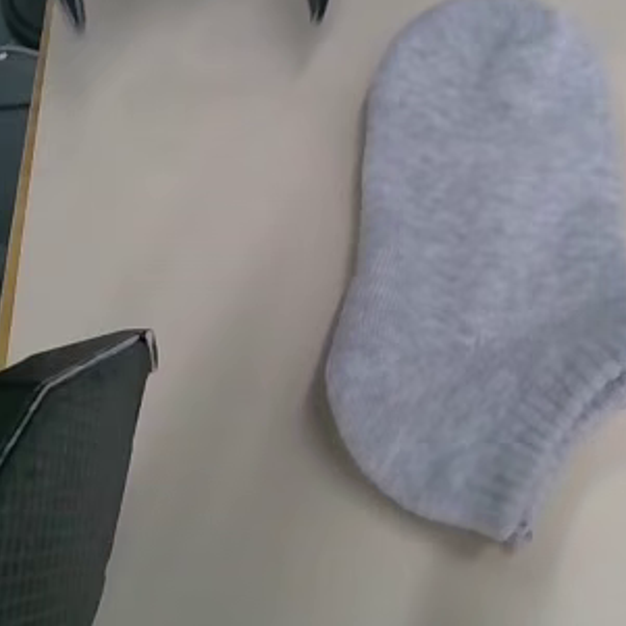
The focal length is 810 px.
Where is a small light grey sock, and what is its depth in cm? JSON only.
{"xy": [504, 323], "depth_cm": 20.7}
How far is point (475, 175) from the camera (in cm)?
23.5
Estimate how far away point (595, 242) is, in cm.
21.9
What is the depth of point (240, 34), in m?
0.289
